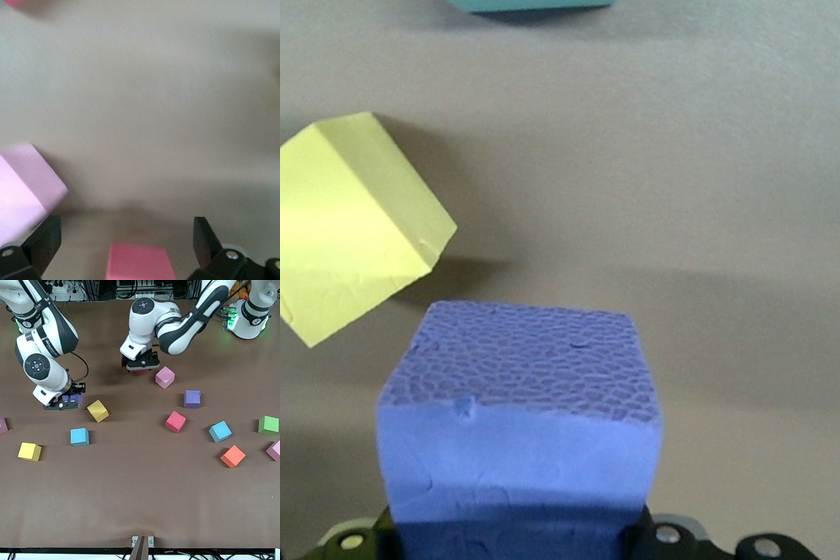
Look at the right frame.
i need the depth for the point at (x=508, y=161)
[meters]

0.241 m

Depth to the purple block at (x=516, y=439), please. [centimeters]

11.0 cm

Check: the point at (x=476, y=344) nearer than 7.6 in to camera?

yes

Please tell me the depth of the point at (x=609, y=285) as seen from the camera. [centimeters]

26.1 cm

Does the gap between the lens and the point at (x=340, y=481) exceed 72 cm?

no

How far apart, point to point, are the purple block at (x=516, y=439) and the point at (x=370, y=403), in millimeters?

201 mm

